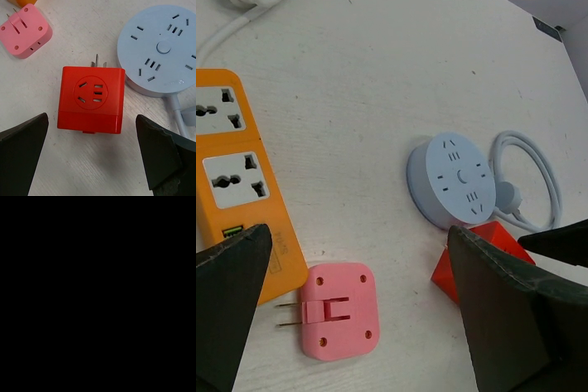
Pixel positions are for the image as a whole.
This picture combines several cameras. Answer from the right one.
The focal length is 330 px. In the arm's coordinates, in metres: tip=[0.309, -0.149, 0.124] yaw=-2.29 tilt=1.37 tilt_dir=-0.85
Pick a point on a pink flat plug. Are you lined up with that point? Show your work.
Pink flat plug: at (338, 309)
Going straight down, the gripper lands at: (295, 265)
Offset right in the picture ~ 0.041 m
Offset up in the picture ~ -0.023 m
Picture right, in the arm's axes = (cos(yaw), sin(yaw)) = (cos(-2.29), sin(-2.29)) = (-0.659, -0.752)
Picture up, in the arm's axes = (-sin(yaw), cos(yaw)) = (0.752, -0.659)
Move = offset right * picture right + offset up * picture up = 0.041 * (-0.659, -0.752) + (-0.023) * (0.752, -0.659) = (-0.044, -0.016) m
New position = tip + move = (0.309, -0.149) + (-0.044, -0.016) = (0.265, -0.165) m
Distance to move = sqrt((-0.044)**2 + (-0.016)**2) = 0.047 m
Lined up (within 0.02 m)? 0.047 >= 0.02, so no
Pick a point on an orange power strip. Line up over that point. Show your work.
Orange power strip: at (226, 169)
Going straight down, the gripper lands at: (295, 265)
Offset right in the picture ~ -0.052 m
Offset up in the picture ~ 0.053 m
Picture right, in the arm's axes = (cos(yaw), sin(yaw)) = (cos(-2.29), sin(-2.29)) = (-0.659, -0.752)
Picture up, in the arm's axes = (-sin(yaw), cos(yaw)) = (0.752, -0.659)
Move = offset right * picture right + offset up * picture up = -0.052 * (-0.659, -0.752) + 0.053 * (0.752, -0.659) = (0.074, 0.004) m
New position = tip + move = (0.309, -0.149) + (0.074, 0.004) = (0.383, -0.145) m
Distance to move = sqrt(0.074**2 + 0.004**2) = 0.074 m
Already lined up (within 0.02 m)? 0.074 >= 0.02, so no
